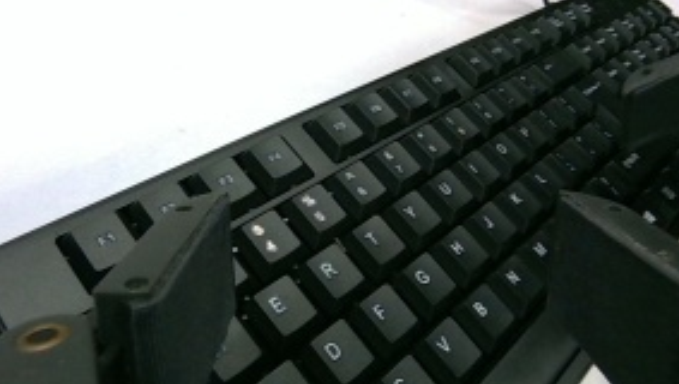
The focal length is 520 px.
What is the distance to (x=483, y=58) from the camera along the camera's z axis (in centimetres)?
23.6

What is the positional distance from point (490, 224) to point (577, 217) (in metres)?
0.105

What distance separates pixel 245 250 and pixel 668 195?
0.615ft

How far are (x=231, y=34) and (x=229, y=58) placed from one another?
0.016m

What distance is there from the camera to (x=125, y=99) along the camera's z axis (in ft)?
0.633

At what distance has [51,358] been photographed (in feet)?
0.213

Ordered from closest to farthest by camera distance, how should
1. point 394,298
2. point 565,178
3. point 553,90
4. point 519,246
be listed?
point 394,298 → point 519,246 → point 565,178 → point 553,90

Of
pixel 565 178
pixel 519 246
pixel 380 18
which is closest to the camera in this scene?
pixel 519 246

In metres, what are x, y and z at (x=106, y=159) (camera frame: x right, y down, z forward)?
(-0.078, -0.011, 0.176)

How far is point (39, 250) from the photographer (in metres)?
0.133

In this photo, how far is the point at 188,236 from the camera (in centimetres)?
8.7

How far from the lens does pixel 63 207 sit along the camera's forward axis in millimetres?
162

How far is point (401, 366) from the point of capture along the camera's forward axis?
5.62 inches

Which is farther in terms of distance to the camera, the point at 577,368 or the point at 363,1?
the point at 363,1

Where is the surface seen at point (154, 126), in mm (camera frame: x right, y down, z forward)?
(-67, -24, 190)

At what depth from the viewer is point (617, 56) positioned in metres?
0.281

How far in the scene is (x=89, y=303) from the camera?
0.428ft

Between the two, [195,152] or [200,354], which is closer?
[200,354]

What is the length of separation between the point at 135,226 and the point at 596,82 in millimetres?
225

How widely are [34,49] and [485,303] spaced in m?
0.184

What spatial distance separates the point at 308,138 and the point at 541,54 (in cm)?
14.9

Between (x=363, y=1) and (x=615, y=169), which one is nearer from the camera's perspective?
(x=615, y=169)

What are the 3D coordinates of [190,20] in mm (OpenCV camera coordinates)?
(-65, -75, 229)
